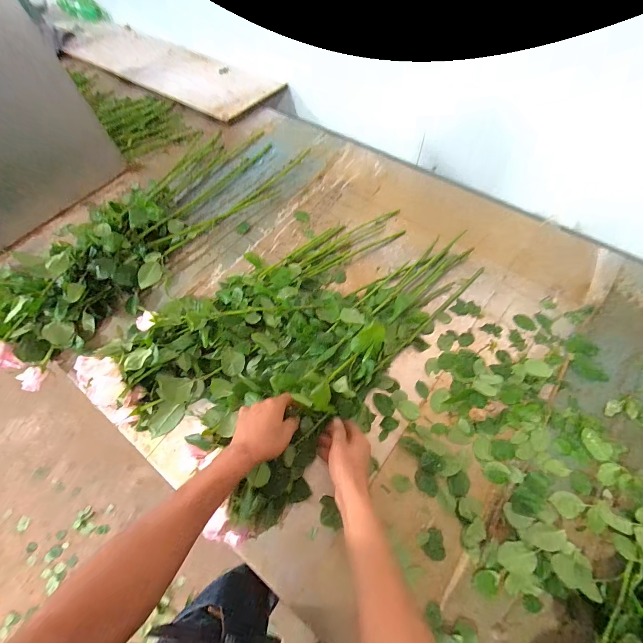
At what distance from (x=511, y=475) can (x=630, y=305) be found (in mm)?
482

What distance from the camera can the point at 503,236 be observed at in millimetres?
788

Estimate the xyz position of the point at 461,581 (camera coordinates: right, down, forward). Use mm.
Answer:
(212, 395, 479)

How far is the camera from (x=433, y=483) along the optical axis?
0.540 meters

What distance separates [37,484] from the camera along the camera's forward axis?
123.2 centimetres

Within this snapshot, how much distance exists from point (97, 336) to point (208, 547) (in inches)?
35.24

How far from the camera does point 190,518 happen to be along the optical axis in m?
0.354

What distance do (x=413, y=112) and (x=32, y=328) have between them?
1183mm

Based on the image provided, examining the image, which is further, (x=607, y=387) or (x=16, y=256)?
(x=16, y=256)

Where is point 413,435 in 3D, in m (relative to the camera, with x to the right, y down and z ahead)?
(0.169, 0.209, 0.579)

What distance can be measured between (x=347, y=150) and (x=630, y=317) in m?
0.818

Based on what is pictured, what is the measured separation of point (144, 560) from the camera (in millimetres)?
311

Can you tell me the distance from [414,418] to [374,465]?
116mm

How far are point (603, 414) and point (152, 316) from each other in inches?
35.43

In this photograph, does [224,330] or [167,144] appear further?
[167,144]

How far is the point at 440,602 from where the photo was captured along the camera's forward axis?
1.523ft

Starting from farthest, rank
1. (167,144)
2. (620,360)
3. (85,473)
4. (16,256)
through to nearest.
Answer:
1. (85,473)
2. (167,144)
3. (16,256)
4. (620,360)

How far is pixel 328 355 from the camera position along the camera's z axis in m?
0.596

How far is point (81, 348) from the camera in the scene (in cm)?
66.5

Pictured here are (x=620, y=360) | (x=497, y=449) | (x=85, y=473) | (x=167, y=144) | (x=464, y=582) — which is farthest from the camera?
(x=85, y=473)

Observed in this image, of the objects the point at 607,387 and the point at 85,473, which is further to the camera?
the point at 85,473

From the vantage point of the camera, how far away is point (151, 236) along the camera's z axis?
0.766 metres

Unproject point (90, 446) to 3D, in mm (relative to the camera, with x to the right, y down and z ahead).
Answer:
(-975, 527, 1331)
